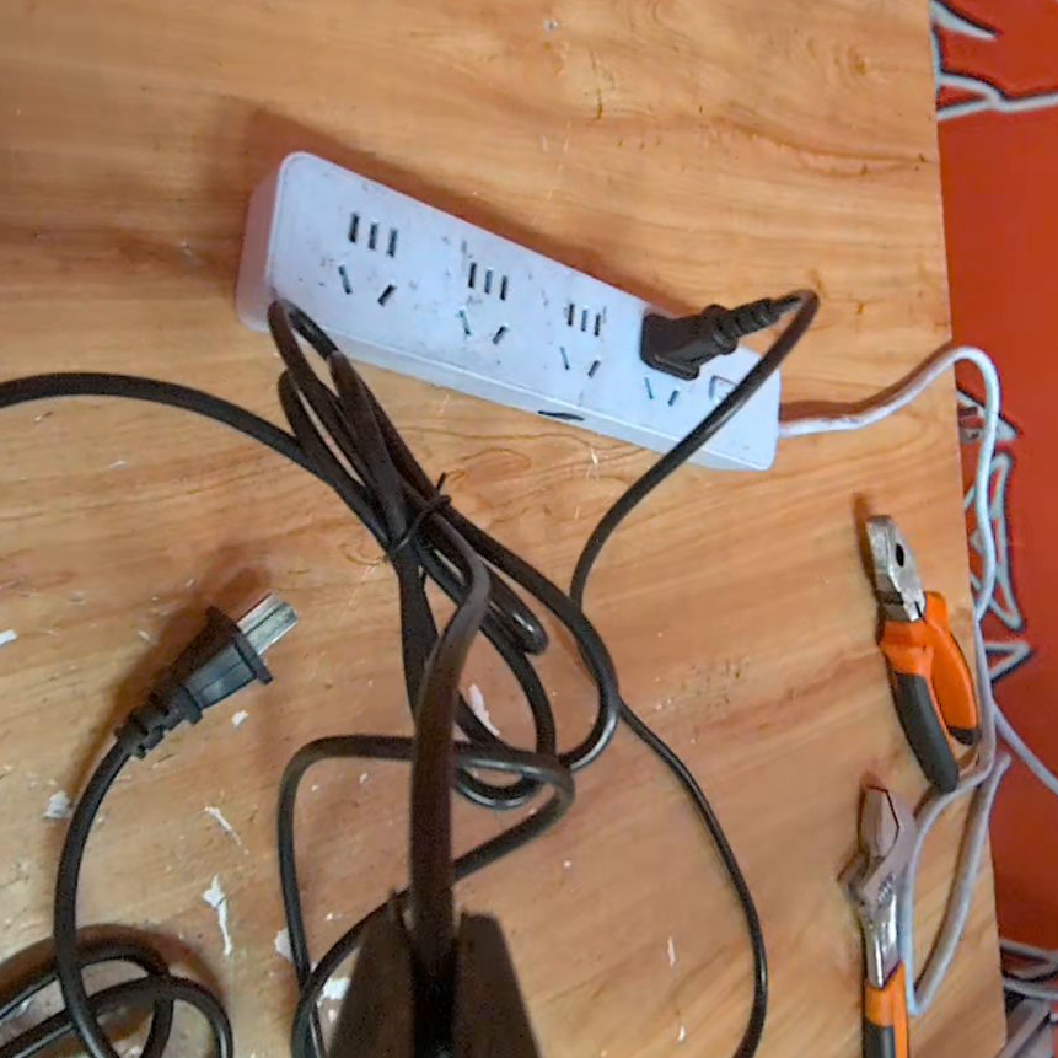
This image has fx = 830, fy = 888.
quick one: does the black plug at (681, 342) move right or left to get to the white power strip? Answer: Left.
With the gripper camera view in mind, would the white power strip be narrower than 0.028 m? Answer: No.
